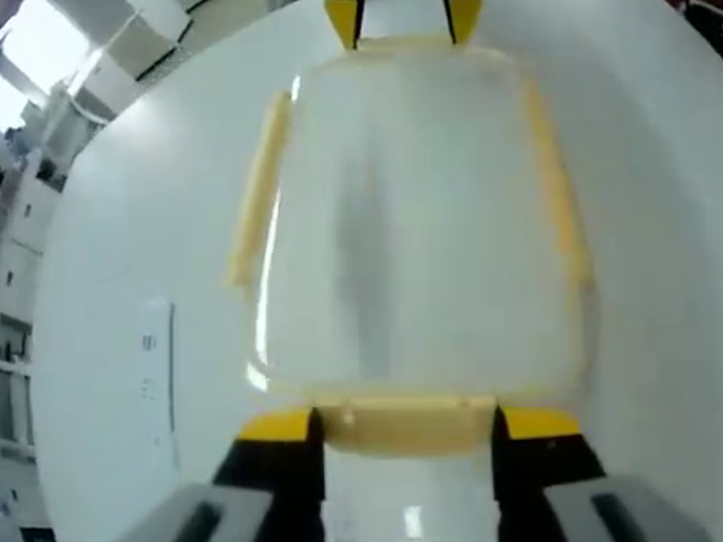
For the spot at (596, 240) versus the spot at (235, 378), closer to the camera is the spot at (596, 240).
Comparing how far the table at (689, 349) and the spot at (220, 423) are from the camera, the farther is the spot at (220, 423).
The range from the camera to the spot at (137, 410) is ten inches.
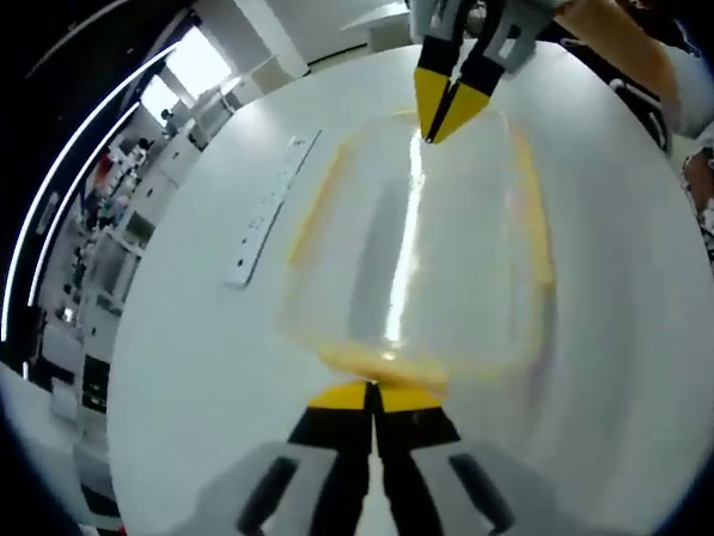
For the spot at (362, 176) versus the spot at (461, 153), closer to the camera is the spot at (461, 153).
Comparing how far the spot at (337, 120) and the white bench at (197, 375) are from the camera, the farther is the spot at (337, 120).
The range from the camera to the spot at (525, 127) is nine inches.
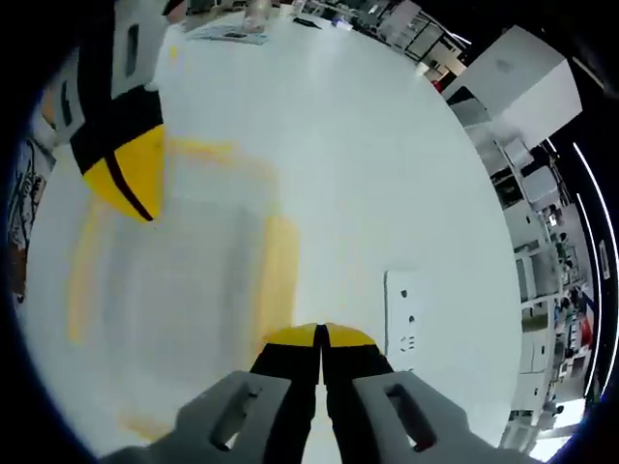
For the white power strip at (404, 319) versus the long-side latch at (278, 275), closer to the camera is the long-side latch.
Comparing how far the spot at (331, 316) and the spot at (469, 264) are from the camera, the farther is the spot at (469, 264).
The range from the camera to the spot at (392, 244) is ten inches.
